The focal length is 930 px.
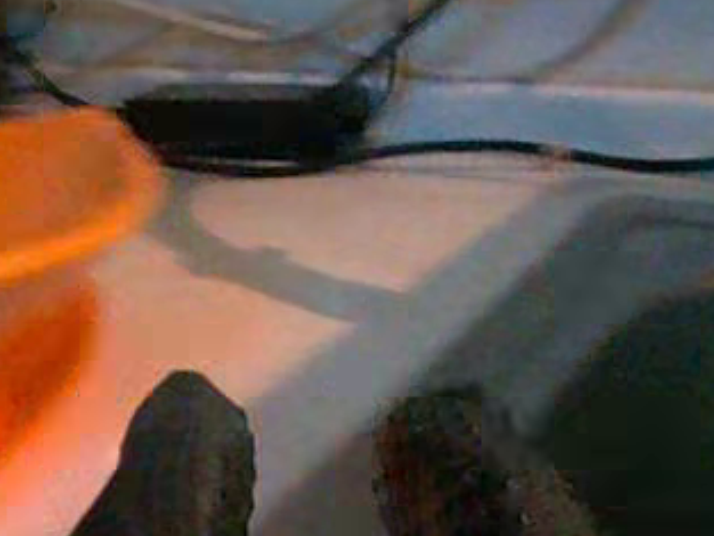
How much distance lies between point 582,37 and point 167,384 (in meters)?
0.40

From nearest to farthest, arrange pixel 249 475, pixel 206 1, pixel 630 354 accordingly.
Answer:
pixel 249 475 → pixel 630 354 → pixel 206 1

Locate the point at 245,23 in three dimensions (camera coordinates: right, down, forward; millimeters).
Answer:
(-65, -137, 527)

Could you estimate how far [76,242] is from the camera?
0.515 ft

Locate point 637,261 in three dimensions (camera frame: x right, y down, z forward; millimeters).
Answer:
(101, -1, 347)

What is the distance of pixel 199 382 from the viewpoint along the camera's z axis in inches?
3.96

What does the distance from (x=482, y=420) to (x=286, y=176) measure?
0.38m

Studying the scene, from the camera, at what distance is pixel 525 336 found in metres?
0.28

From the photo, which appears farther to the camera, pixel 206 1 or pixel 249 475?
pixel 206 1

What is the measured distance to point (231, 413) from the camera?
0.10 m

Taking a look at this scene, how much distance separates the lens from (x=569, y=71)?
0.47m

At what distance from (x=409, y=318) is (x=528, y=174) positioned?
6.77 inches

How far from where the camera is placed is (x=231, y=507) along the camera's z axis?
0.08 m

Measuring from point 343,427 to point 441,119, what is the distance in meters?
0.28

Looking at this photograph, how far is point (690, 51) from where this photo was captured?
0.44 m

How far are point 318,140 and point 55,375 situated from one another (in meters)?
0.28

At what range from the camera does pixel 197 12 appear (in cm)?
54.0

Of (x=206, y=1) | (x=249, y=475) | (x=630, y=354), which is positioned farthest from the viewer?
(x=206, y=1)

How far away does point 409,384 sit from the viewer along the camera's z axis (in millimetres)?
257

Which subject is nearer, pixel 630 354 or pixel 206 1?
pixel 630 354

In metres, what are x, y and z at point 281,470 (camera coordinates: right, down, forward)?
(-0.018, 0.048, 0.212)

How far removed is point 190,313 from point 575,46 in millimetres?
253
